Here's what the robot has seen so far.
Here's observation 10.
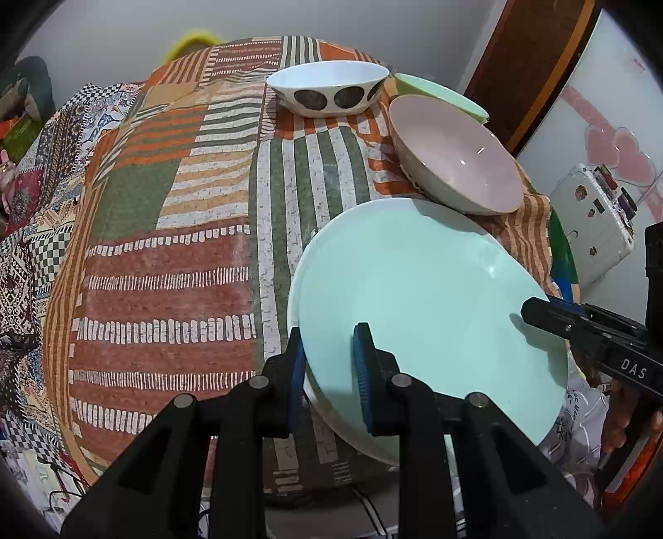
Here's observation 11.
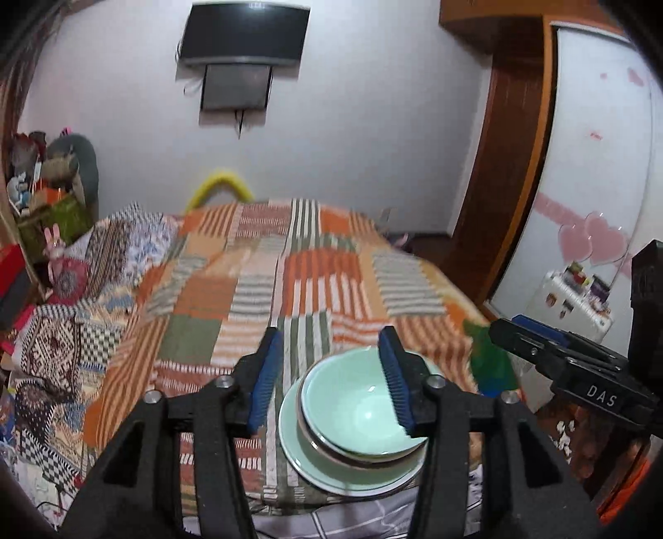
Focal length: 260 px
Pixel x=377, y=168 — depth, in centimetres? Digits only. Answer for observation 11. 180.2
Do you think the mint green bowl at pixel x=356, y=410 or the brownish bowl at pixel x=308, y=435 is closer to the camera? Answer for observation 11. brownish bowl
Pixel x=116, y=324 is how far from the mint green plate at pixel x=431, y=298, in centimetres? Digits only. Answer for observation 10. 23.3
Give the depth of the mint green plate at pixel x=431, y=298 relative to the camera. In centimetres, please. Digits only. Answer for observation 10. 15.6
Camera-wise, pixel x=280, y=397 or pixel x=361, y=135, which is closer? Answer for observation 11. pixel x=280, y=397
